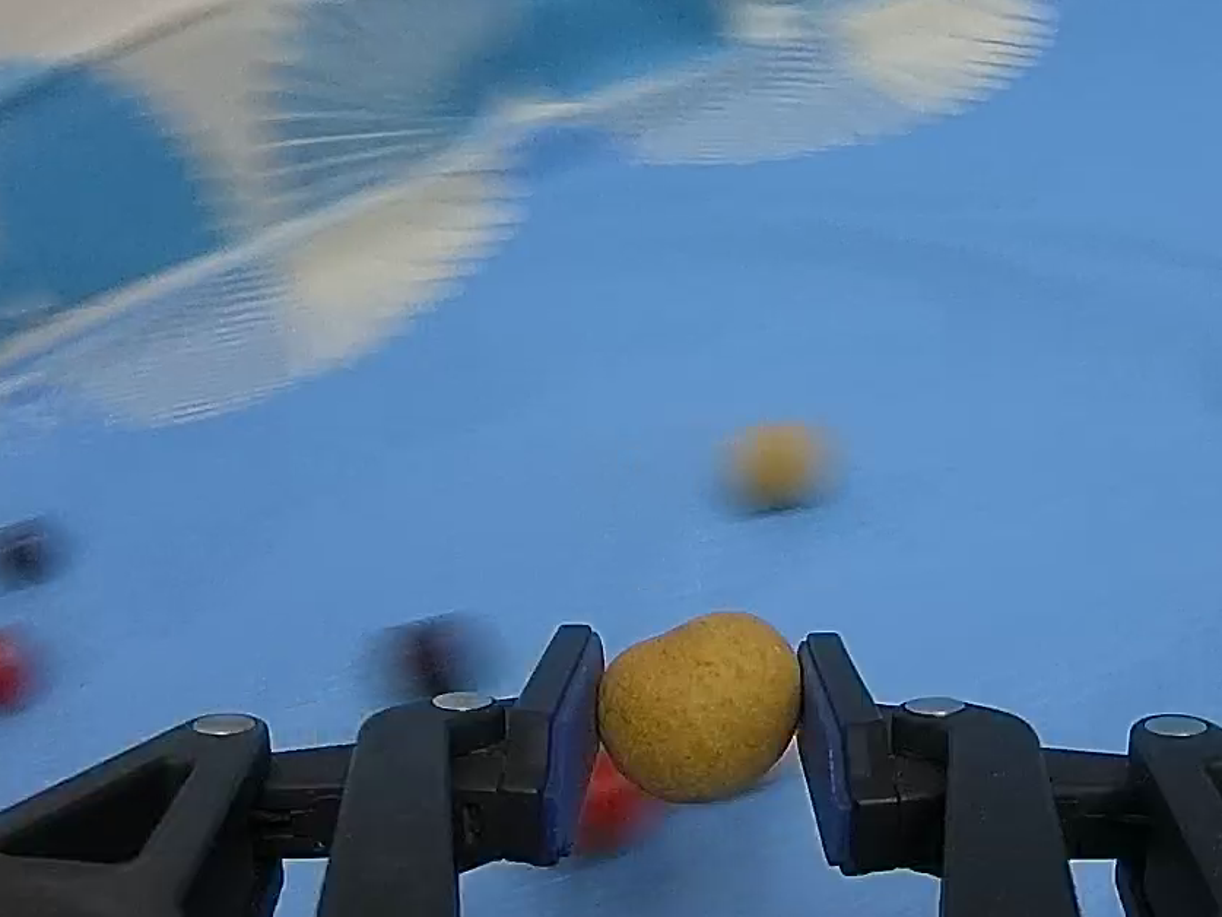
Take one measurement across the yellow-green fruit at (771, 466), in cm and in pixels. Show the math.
Actual size ≈ 3.0 cm
Edge pixels: (729, 466), (828, 466)
Size in the image = 828 − 729 = 99 px
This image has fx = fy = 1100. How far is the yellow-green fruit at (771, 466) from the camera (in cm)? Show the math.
Depth = focal length × actual size / size in the image = 1100 × 3.0 / 99 = 33.3 cm
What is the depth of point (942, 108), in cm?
48.7
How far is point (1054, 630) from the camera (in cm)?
26.8
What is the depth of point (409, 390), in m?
0.421
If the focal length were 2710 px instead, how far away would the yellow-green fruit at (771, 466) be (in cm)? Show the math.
Depth = focal length × actual size / size in the image = 2710 × 3.0 / 99 = 82.1 cm
